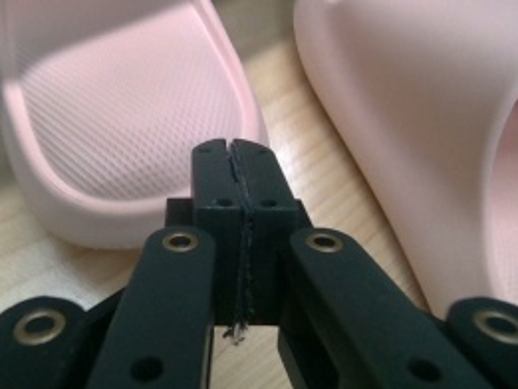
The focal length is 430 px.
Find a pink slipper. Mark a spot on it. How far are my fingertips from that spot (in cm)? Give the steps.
Where the fingertips would meet: pixel (219, 164), depth: about 10.8 cm
Pink slipper: pixel (120, 80), depth: about 14.8 cm
Forward = object depth - fingertip depth = 14.8 - 10.8 = 4.0 cm
Right of the fingertips: about -3.2 cm
Down from the fingertips: about -3.1 cm
Distance = sqrt(forward^2 + right^2 + down^2) = sqrt(4.0^2 + (-3.2)^2 + (-3.1)^2) = 6.0 cm
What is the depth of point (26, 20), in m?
0.161
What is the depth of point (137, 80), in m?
0.149
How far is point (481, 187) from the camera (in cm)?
14.0
